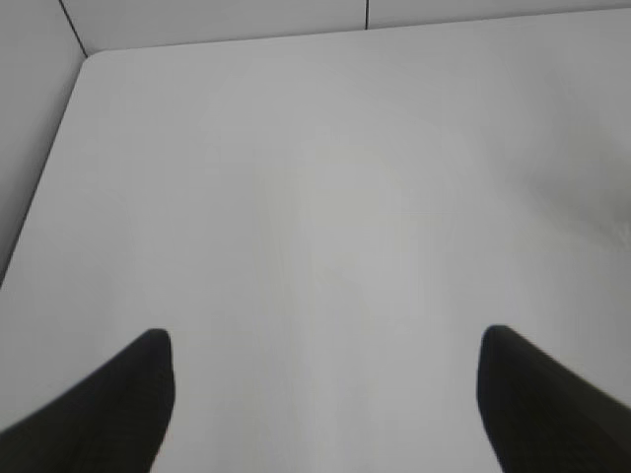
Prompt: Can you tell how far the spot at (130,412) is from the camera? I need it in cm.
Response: 9.6 centimetres.

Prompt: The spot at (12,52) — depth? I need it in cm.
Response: 54.3 centimetres.

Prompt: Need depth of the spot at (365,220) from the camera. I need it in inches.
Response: 19.2 inches.

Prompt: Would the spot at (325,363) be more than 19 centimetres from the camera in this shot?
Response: Yep.

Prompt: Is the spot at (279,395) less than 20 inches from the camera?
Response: Yep.

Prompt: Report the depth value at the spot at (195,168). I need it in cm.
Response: 55.2 centimetres.

